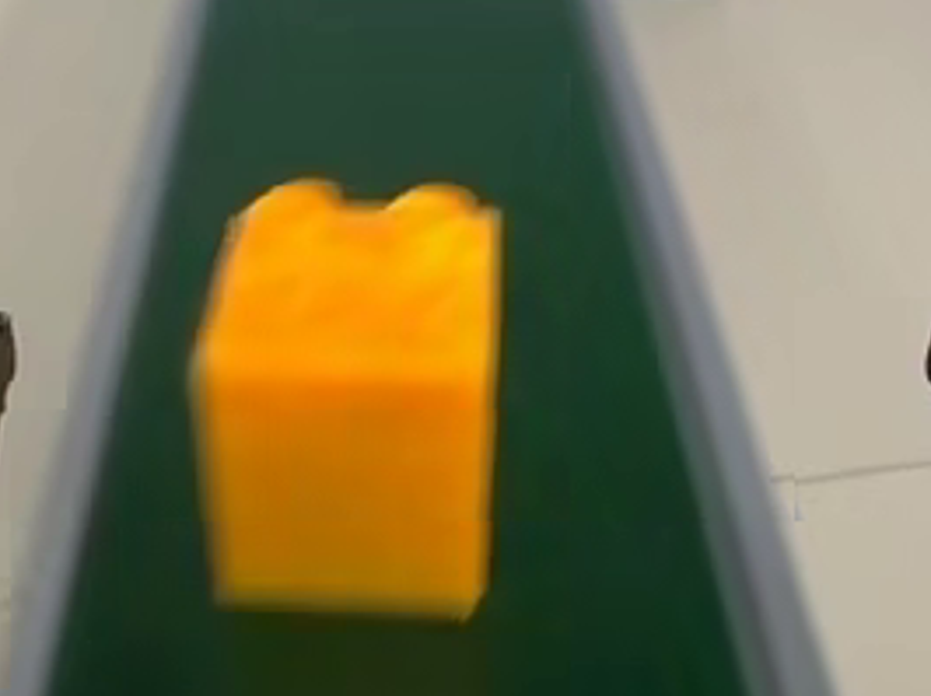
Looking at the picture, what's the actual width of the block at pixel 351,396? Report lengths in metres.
About 0.032 m

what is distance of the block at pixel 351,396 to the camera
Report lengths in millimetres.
About 146 mm

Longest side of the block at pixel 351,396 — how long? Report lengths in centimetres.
About 4.9 cm

